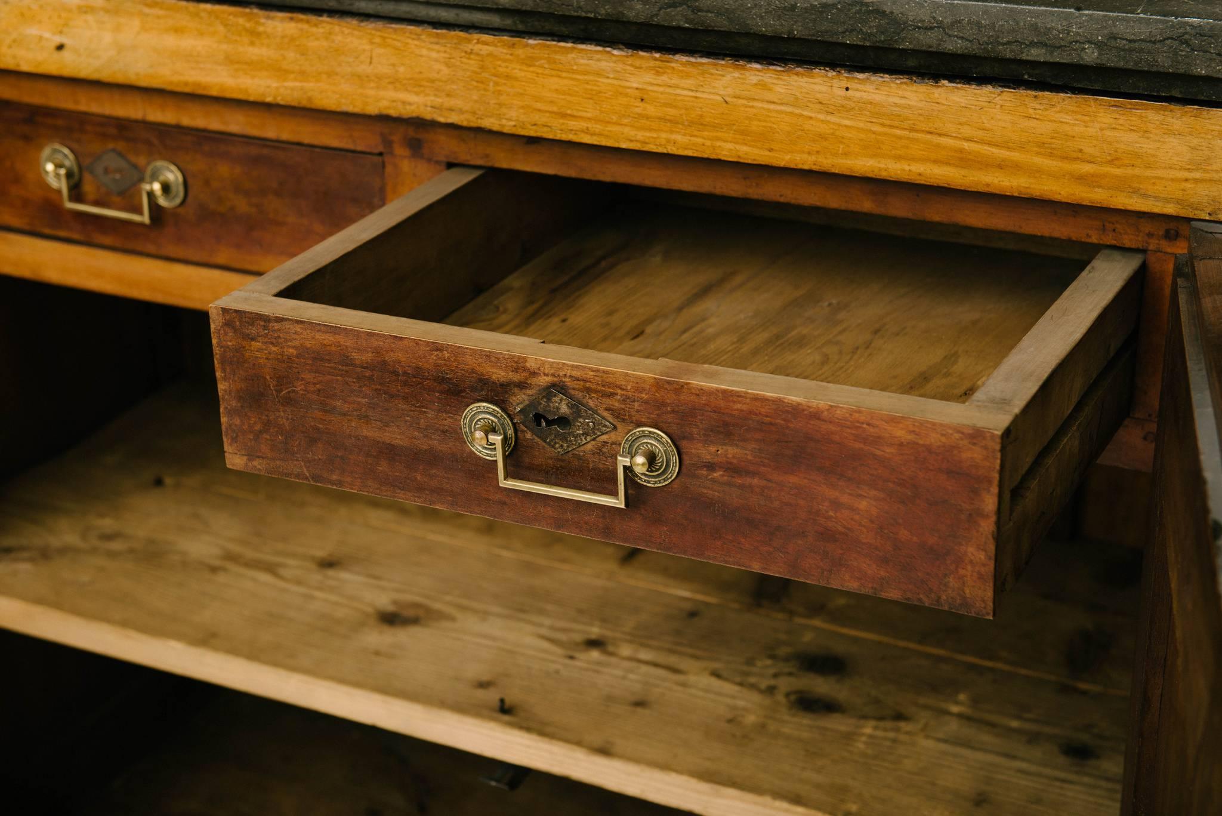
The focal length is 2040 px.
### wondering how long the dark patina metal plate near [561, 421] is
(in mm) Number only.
50

